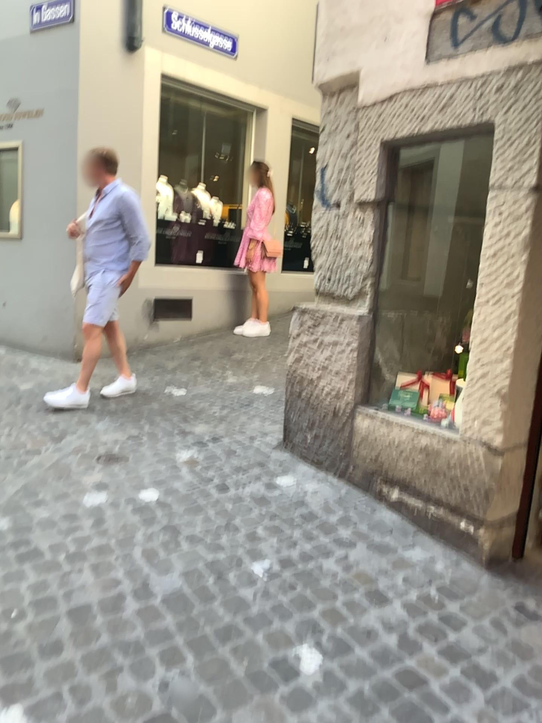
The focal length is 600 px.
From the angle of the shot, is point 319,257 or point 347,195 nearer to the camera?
point 347,195

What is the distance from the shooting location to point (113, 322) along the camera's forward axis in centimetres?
423

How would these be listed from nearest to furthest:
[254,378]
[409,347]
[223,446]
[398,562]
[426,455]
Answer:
[398,562]
[426,455]
[409,347]
[223,446]
[254,378]

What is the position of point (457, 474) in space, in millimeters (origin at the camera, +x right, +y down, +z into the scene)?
(770, 478, 2496)

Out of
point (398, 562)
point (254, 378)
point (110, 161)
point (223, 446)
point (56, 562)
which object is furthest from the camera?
point (254, 378)

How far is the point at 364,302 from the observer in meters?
2.96

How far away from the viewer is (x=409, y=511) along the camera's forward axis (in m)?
2.75

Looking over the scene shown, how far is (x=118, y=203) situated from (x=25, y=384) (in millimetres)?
1564

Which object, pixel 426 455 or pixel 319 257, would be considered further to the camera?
pixel 319 257

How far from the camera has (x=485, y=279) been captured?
2361mm

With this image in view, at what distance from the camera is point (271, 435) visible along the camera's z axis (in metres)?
3.67

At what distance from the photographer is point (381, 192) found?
2.86 m

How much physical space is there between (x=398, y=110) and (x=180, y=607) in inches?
88.5

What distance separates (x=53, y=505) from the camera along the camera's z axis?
8.81ft

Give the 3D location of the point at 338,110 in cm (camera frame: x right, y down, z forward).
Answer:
(33, -125, 301)

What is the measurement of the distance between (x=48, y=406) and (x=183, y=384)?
105 centimetres

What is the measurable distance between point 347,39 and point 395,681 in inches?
106

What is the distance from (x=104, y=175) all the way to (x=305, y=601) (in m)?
3.09

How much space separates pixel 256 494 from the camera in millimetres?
2896

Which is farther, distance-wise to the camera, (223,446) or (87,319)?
(87,319)

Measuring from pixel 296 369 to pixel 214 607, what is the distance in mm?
1525

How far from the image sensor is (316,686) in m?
1.75

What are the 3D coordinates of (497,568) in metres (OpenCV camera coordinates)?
(0.93, 0.86, 2.49)
